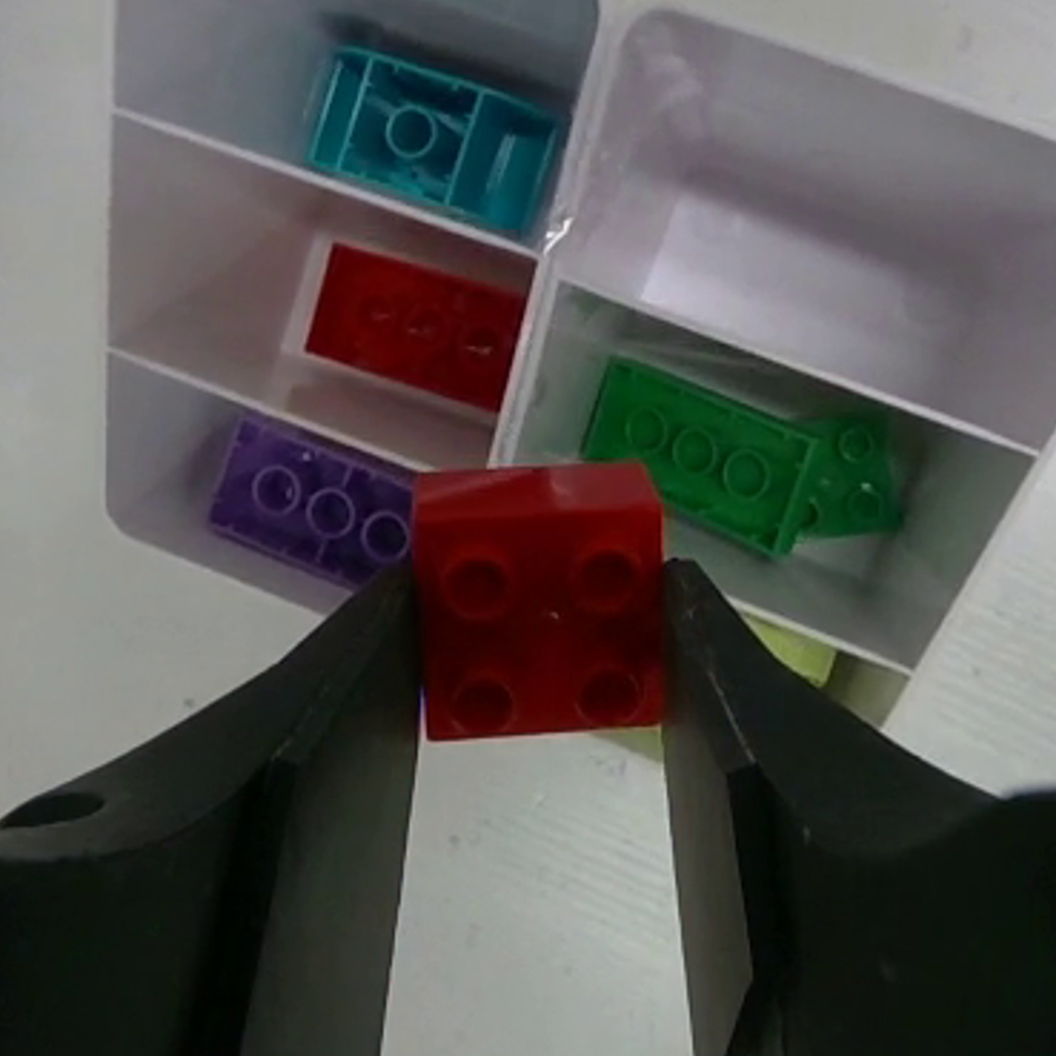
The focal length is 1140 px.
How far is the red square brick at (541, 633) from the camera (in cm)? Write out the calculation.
Real span ≈ 3.5 cm
Opposite edges: (535, 466), (545, 732)
Span in the image = √((545 - 535)² + (732 - 466)²) = 266 px
Depth = focal length · real span / span in the image = 1140 · 3.5 / 266 = 15.0 cm
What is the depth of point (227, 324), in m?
0.29
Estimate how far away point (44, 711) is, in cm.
36.0
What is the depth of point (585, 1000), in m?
0.34
